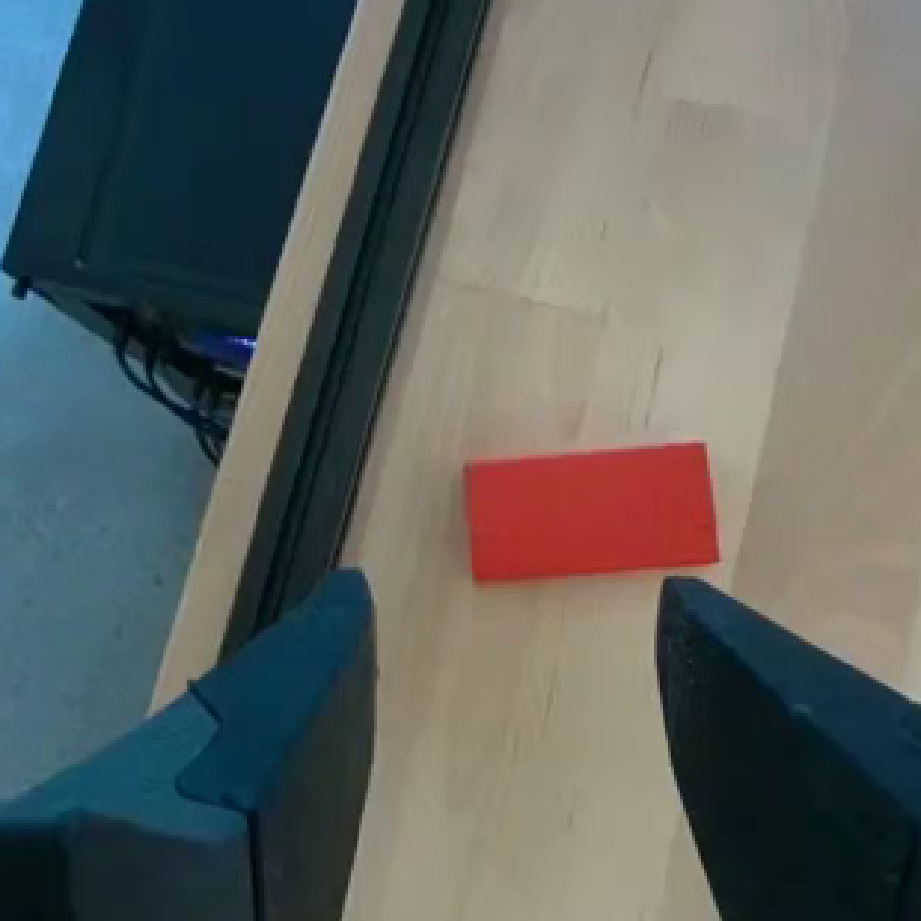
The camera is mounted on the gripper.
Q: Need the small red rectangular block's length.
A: 59 mm
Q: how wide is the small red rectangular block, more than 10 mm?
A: yes
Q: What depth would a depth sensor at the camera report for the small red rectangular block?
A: 237 mm
